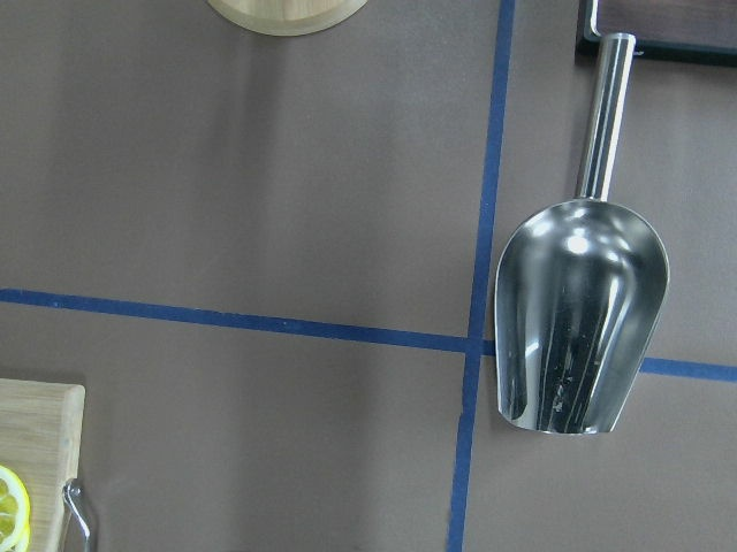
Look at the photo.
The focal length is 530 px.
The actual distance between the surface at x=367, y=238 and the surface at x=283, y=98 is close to 11.5 centimetres.
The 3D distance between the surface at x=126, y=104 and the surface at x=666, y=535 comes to 46.3 centimetres.
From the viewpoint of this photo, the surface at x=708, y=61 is 35.0 centimetres away.
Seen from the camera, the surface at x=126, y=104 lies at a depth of 37.7 centimetres.
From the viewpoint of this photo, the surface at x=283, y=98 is 37.0 centimetres away.
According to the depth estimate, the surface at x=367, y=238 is 36.1 centimetres from the camera.
